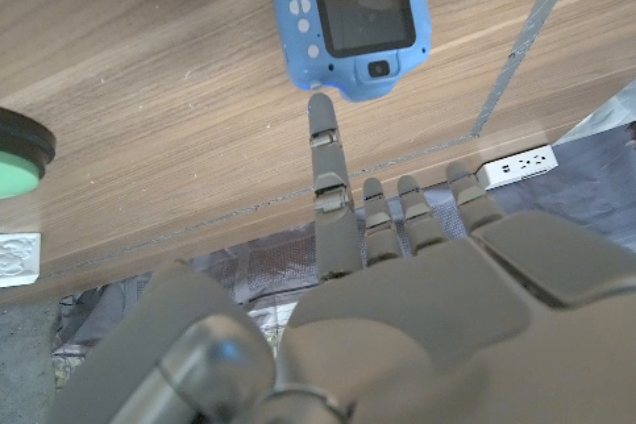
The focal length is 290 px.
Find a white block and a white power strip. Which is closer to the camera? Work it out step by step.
White block: pixel (5, 260), depth ~ 36.3 cm
White power strip: pixel (516, 163), depth ~ 61.0 cm
Compare the depths: 36.3 < 61.0
Closer to the camera: white block
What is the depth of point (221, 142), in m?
0.291
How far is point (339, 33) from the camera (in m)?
0.147
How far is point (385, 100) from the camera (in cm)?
29.2
